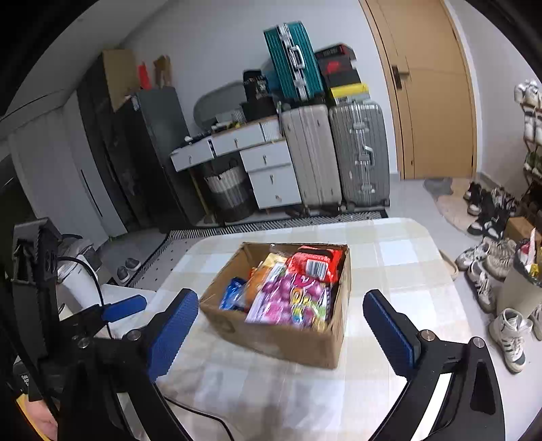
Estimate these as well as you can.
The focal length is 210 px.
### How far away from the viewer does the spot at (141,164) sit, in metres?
1.571

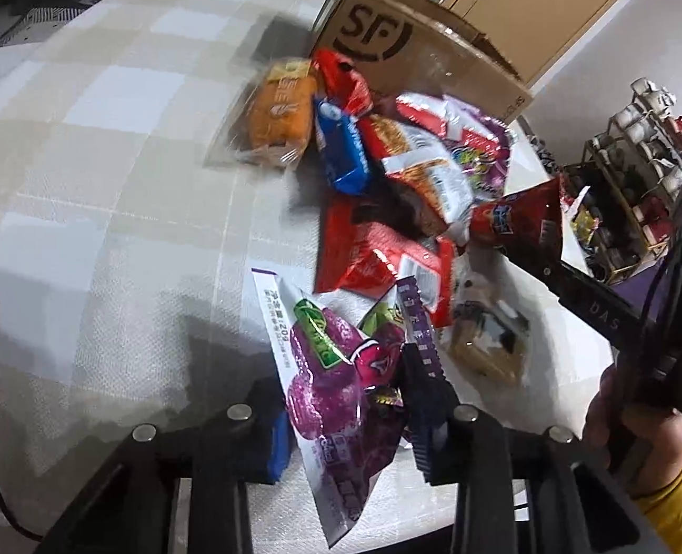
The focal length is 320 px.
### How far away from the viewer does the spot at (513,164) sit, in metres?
0.406

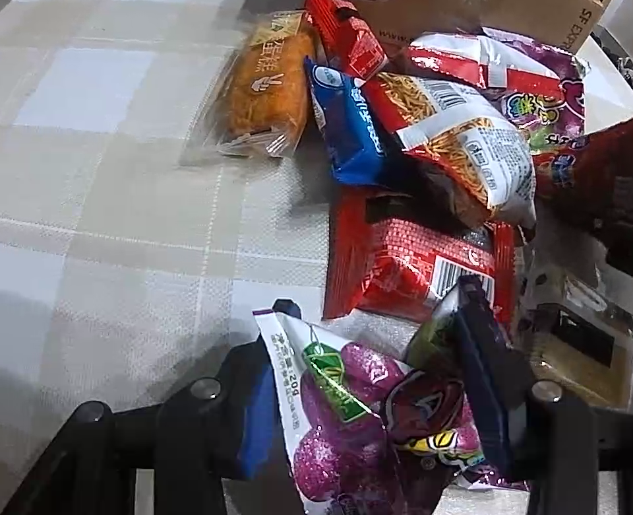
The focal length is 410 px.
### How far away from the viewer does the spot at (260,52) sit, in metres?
0.195

